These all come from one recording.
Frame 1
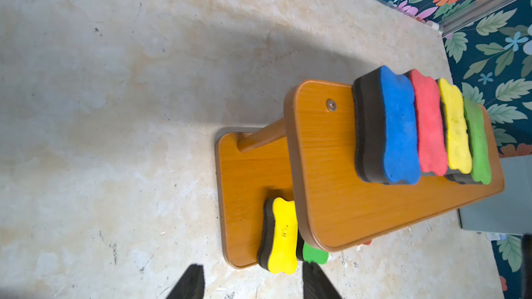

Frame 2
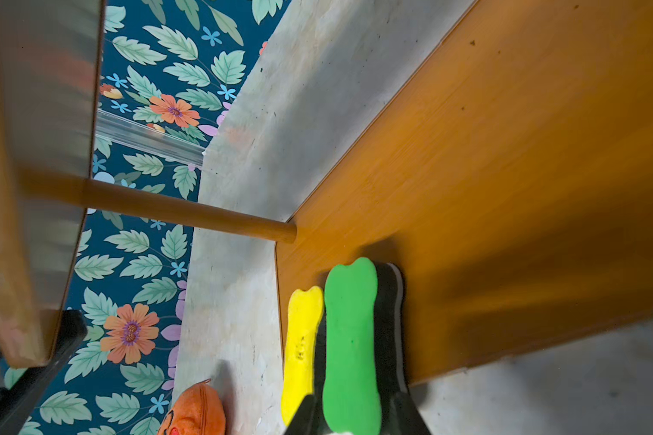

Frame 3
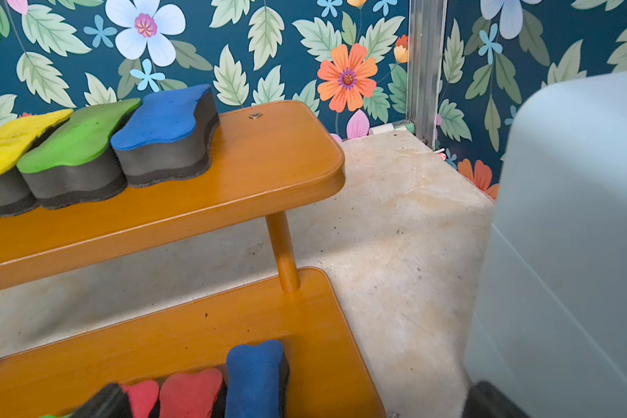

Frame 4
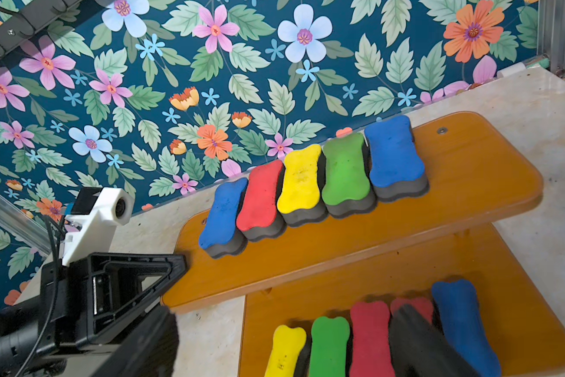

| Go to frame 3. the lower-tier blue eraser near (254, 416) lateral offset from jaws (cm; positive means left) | 1.8 |
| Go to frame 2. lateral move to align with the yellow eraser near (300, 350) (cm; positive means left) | 2.6 |
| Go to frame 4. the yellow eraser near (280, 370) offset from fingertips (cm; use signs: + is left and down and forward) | [-0.4, 20.1, 9.6] |
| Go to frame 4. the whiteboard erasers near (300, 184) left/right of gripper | right |
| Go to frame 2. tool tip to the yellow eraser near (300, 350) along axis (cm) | 5.6 |
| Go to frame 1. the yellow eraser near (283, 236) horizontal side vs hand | right |
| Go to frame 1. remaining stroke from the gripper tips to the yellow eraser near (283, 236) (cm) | 11.5 |
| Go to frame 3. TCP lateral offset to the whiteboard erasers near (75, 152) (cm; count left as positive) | 9.5 |
